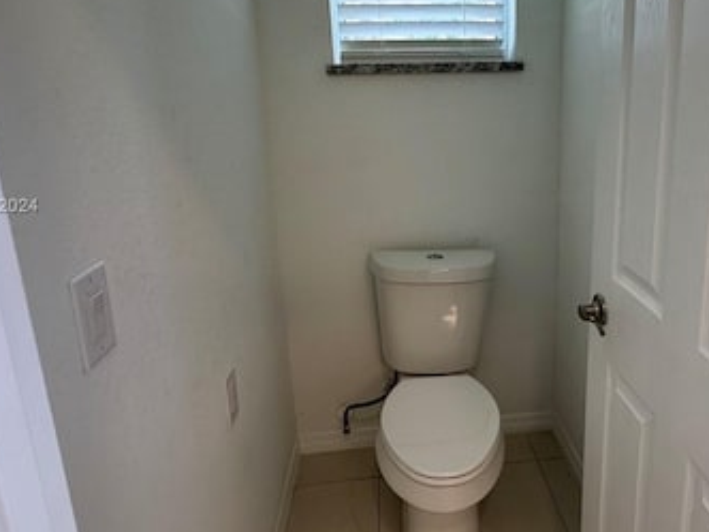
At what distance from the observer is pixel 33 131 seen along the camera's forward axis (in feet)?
2.25

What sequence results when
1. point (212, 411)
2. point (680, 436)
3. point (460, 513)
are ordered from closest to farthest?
point (680, 436) → point (212, 411) → point (460, 513)

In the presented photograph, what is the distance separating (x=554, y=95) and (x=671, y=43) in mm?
1023

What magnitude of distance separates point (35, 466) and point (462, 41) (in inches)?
64.8

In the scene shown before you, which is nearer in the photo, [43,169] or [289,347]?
[43,169]

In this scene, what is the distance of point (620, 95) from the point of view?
0.93 m

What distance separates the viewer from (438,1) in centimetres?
173

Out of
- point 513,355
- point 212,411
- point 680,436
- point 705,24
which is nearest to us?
point 705,24

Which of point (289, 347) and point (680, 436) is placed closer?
point (680, 436)

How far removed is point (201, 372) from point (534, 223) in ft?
3.88

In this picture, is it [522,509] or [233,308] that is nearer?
[233,308]

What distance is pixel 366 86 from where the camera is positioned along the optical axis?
5.82 feet

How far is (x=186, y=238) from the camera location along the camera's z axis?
1.16 m

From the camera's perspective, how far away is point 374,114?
180 centimetres

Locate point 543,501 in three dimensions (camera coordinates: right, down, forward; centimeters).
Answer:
(63, 76, 189)

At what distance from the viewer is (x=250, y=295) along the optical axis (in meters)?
1.61

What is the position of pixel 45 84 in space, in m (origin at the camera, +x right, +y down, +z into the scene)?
(-0.34, -0.21, 0.71)

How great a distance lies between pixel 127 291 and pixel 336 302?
1.16 m

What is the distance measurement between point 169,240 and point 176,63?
0.33 m

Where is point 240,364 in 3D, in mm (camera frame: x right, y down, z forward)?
(-259, 227, 1483)

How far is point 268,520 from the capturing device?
68.2 inches

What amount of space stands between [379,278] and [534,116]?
73cm

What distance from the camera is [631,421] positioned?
103 centimetres
